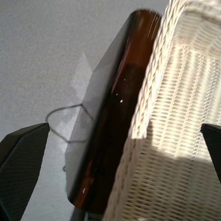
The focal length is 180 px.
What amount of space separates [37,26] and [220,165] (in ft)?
1.992

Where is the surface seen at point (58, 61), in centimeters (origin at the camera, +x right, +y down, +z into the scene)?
(-15.7, -14.6, 53.8)

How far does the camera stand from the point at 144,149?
0.216 meters

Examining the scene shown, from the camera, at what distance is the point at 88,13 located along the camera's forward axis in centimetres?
56.0

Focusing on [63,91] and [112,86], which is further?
[63,91]

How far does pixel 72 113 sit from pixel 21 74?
0.191 m

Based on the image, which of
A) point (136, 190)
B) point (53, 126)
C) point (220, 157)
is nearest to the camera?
point (220, 157)

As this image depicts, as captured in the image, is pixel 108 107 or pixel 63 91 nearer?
pixel 108 107

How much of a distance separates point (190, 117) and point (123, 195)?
4.88 inches

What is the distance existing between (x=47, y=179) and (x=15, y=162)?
0.537 m

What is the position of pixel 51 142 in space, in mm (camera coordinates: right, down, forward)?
(-183, 101, 555)

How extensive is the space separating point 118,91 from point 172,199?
14.5cm

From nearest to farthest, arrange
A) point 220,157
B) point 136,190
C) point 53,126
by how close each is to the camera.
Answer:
1. point 220,157
2. point 136,190
3. point 53,126

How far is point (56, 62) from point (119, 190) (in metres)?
0.466

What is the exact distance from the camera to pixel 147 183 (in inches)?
8.34

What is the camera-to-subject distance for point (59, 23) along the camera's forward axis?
552 mm

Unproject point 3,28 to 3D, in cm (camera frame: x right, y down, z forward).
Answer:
(-32.8, -25.2, 54.0)

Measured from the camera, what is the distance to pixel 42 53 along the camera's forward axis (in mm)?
539

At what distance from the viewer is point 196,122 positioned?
8.75 inches

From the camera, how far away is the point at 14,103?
518 mm

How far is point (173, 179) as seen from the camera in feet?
0.711

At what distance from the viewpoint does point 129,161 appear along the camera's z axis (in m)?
0.166

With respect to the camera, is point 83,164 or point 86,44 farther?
point 86,44
